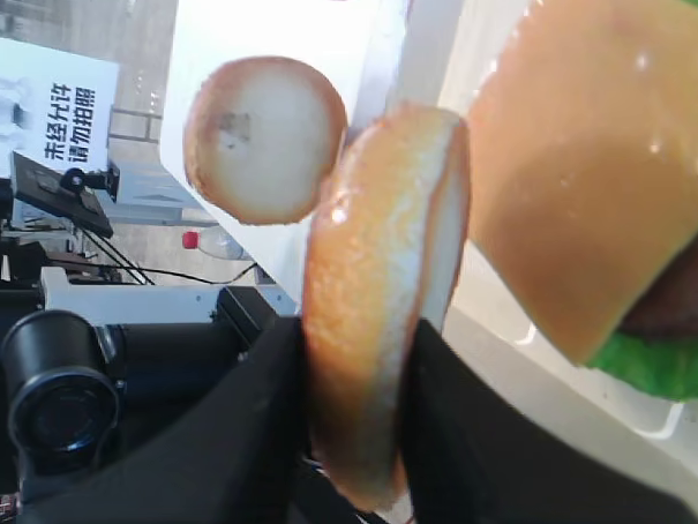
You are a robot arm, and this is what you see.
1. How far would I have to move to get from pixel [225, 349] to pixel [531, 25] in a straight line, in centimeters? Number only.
35.3
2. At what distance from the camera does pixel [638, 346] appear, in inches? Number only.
6.8
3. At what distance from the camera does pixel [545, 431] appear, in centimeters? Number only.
7.7
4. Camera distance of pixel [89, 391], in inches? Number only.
14.8
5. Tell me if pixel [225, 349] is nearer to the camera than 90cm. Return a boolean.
true
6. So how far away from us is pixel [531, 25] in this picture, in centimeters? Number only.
17.3
